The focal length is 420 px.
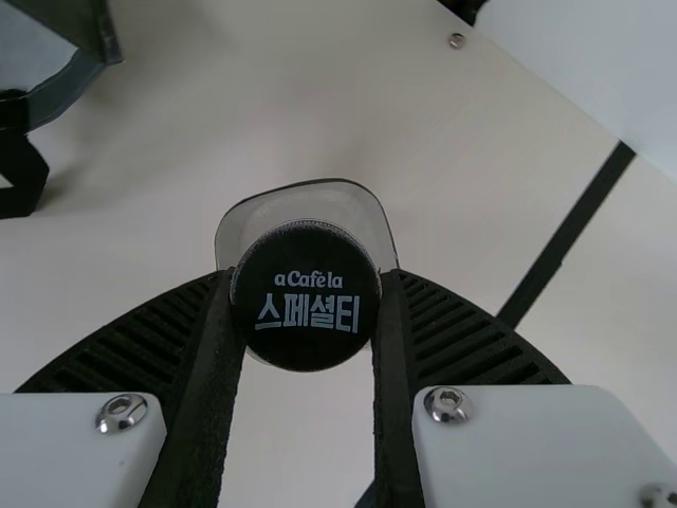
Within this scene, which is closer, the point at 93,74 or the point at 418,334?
the point at 418,334

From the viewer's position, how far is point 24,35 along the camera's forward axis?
10.36 inches

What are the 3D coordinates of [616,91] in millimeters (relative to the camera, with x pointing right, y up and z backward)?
(207, 121, -307)

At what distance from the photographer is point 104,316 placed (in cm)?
31.6

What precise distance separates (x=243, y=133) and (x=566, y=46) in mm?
251

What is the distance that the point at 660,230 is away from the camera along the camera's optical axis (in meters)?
0.34

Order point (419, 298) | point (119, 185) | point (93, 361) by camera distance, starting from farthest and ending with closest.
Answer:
1. point (119, 185)
2. point (419, 298)
3. point (93, 361)

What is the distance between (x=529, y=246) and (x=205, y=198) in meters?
0.26

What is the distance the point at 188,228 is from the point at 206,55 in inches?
5.54

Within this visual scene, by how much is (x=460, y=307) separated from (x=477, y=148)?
0.894 feet

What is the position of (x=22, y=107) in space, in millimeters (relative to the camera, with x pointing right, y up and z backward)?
(-192, 88, -249)

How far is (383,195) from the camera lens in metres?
0.33

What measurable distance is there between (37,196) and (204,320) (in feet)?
0.92

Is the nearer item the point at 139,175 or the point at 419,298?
the point at 419,298

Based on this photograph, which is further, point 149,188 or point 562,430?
point 149,188

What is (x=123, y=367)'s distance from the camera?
79 millimetres

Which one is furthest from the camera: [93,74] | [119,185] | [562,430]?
[119,185]

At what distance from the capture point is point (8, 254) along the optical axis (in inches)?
12.48

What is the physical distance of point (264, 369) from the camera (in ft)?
1.05

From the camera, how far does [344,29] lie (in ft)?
1.11

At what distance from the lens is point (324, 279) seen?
0.343 feet

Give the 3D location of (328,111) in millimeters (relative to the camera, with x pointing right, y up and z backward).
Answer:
(-9, 114, -335)

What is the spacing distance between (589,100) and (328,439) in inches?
13.32
